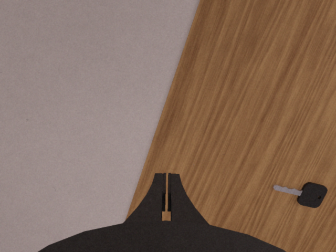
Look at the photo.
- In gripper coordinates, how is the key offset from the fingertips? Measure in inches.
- right by 5.7 inches, down by 3.4 inches and forward by 5.1 inches
